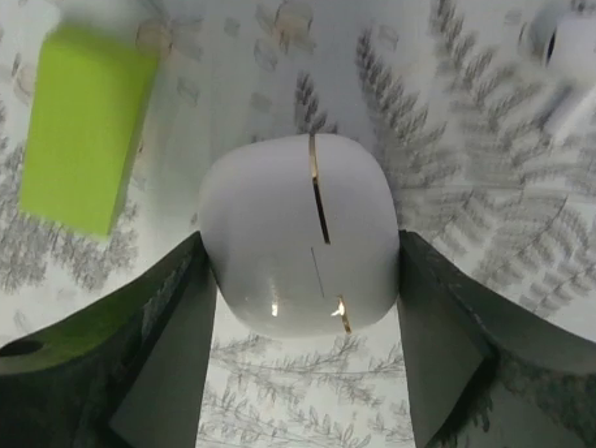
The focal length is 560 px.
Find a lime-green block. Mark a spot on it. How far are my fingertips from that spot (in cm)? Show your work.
Where the fingertips would meet: pixel (305, 243), depth ≈ 14.9 cm
Lime-green block: pixel (94, 82), depth ≈ 12.7 cm
Ahead = object depth − fingertip depth = 12.7 − 14.9 = -2.2 cm
Right of the fingertips ≈ -4.8 cm
Down from the fingertips ≈ -3.9 cm
Distance = √(ahead² + right² + down²) = √((-2.2)² + (-4.8)² + (-3.9)²) = 6.6 cm
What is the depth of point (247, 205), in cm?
12.0
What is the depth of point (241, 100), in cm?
14.0
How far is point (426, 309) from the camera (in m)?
0.104
